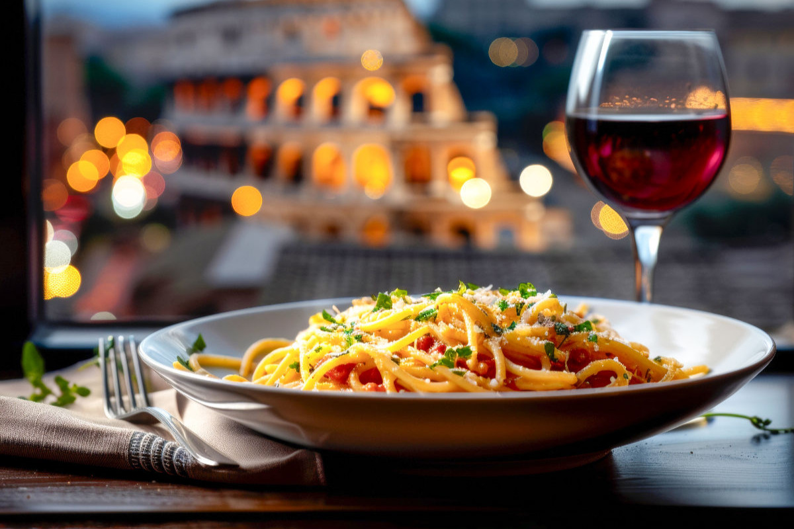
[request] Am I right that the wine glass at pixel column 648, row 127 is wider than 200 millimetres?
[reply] No.
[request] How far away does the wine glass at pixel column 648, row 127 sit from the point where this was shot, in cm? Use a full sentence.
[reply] Measured from the camera, the wine glass at pixel column 648, row 127 is 60.6 centimetres away.
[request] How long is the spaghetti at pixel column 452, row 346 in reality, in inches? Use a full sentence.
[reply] The real-world length of the spaghetti at pixel column 452, row 346 comes to approximately 9.5 inches.
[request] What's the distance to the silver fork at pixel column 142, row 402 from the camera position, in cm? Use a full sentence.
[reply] Along the camera's viewing axis, the silver fork at pixel column 142, row 402 is 61.0 centimetres out.
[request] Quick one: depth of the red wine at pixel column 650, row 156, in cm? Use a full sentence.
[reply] Relative to the camera, the red wine at pixel column 650, row 156 sits at a depth of 60.9 centimetres.
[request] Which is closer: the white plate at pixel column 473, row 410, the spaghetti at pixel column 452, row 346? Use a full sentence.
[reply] Comparing the white plate at pixel column 473, row 410 and the spaghetti at pixel column 452, row 346, the smaller distance from the camera belongs to the white plate.
